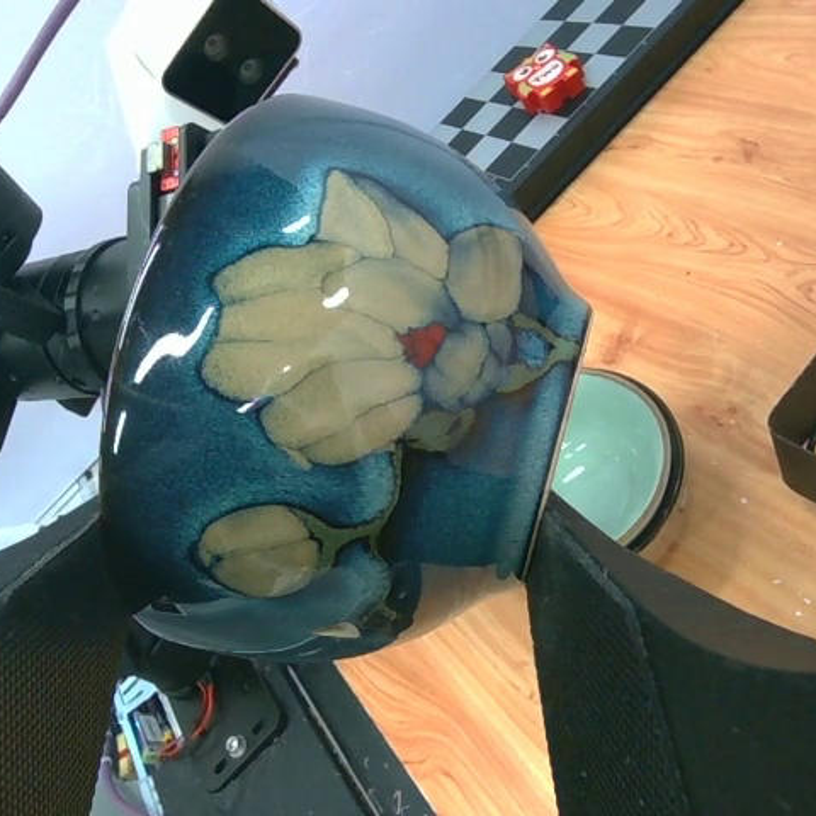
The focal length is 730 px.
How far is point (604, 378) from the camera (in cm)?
39.6
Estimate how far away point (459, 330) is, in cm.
11.7
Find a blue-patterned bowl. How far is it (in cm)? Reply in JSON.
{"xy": [356, 323], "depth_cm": 11.1}
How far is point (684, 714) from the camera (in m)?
0.070
